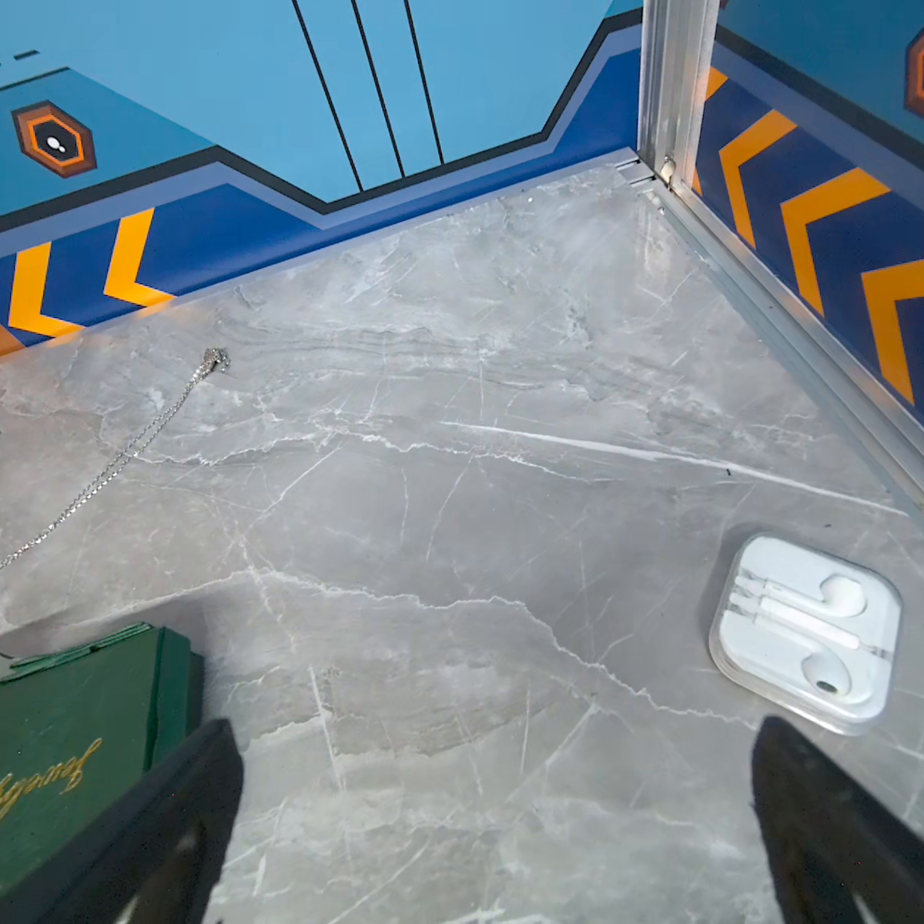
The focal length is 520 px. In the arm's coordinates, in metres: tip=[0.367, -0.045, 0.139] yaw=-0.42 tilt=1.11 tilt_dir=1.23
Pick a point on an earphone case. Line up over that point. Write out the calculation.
Earphone case: at (807, 631)
Going straight down, the gripper lands at: (551, 809)
Gap right in the picture ≈ 0.104 m
Gap up in the picture ≈ 0.053 m
Picture right, in the arm's axes = (cos(yaw), sin(yaw)) = (cos(-0.42), sin(-0.42)) = (0.913, -0.408)
Picture up, in the arm's axes = (-sin(yaw), cos(yaw)) = (0.408, 0.913)
Move = gap right * picture right + gap up * picture up = 0.104 * (0.913, -0.408) + 0.053 * (0.408, 0.913) = (0.117, 0.006) m
New position = tip + move = (0.367, -0.045) + (0.117, 0.006) = (0.484, -0.039) m
Distance to move = sqrt(0.117^2 + 0.006^2) = 0.117 m
Lined up to begin with (within 0.02 m)? 0.117 >= 0.02, so no
